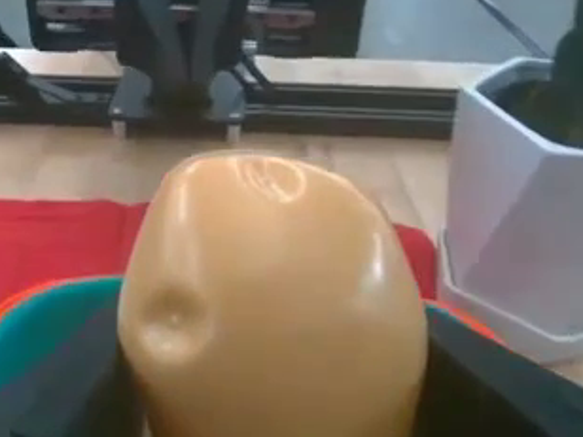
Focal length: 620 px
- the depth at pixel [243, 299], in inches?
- 3.1 inches, roughly.
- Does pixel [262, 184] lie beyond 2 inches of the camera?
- Yes.
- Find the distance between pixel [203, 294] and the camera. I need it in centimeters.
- Approximately 7.9 centimeters.
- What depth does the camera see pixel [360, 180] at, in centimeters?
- Maybe 53.9 centimeters.
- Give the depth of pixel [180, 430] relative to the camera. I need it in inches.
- Close to 3.2 inches.
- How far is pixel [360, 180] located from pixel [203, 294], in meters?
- About 0.467 meters.
